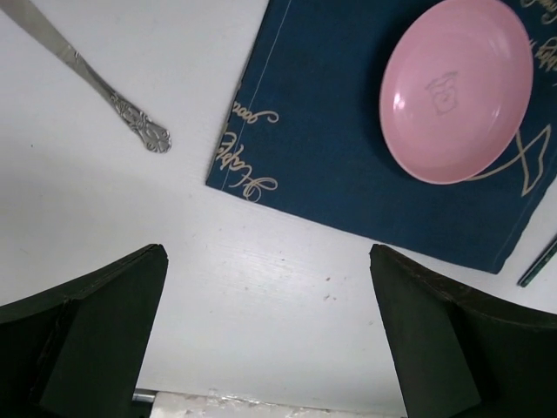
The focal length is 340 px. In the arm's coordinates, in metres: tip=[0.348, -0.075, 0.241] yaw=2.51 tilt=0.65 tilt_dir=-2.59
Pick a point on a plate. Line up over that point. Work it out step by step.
Plate: at (457, 84)
Going straight down, the gripper lands at: (216, 170)
Gap right in the image: about 0.282 m
Gap up in the image: about 0.086 m
Image right, in the arm's axes = (cos(yaw), sin(yaw)) = (cos(2.51), sin(2.51)) = (-0.807, 0.590)
Image up, in the arm's axes = (-sin(yaw), cos(yaw)) = (-0.590, -0.807)
Move = gap right * image right + gap up * image up = 0.282 * (-0.807, 0.590) + 0.086 * (-0.590, -0.807) = (-0.278, 0.097) m
Target = tip + move = (0.348, -0.075) + (-0.278, 0.097) = (0.070, 0.022) m
Length of the move = sqrt((-0.278)^2 + 0.097^2) = 0.294 m
Lined up already (within 0.02 m)? 0.294 >= 0.02, so no
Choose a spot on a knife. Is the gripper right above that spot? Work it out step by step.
Knife: at (26, 15)
Going straight down, the gripper lands at: (216, 170)
Gap right in the image: about -0.145 m
Gap up in the image: about 0.136 m
Image right, in the arm's axes = (cos(yaw), sin(yaw)) = (cos(2.51), sin(2.51)) = (-0.807, 0.590)
Image up, in the arm's axes = (-sin(yaw), cos(yaw)) = (-0.590, -0.807)
Move = gap right * image right + gap up * image up = -0.145 * (-0.807, 0.590) + 0.136 * (-0.590, -0.807) = (0.037, -0.195) m
Target = tip + move = (0.348, -0.075) + (0.037, -0.195) = (0.385, -0.270) m
Length of the move = sqrt(0.037^2 + (-0.195)^2) = 0.198 m
Lined up (within 0.02 m)? 0.198 >= 0.02, so no
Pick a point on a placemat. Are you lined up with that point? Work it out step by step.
Placemat: at (302, 151)
Going straight down, the gripper lands at: (216, 170)
Gap right in the image: about 0.095 m
Gap up in the image: about 0.015 m
Image right, in the arm's axes = (cos(yaw), sin(yaw)) = (cos(2.51), sin(2.51)) = (-0.807, 0.590)
Image up, in the arm's axes = (-sin(yaw), cos(yaw)) = (-0.590, -0.807)
Move = gap right * image right + gap up * image up = 0.095 * (-0.807, 0.590) + 0.015 * (-0.590, -0.807) = (-0.086, 0.044) m
Target = tip + move = (0.348, -0.075) + (-0.086, 0.044) = (0.262, -0.031) m
Length of the move = sqrt((-0.086)^2 + 0.044^2) = 0.097 m
Lined up (within 0.02 m)? 0.097 >= 0.02, so no
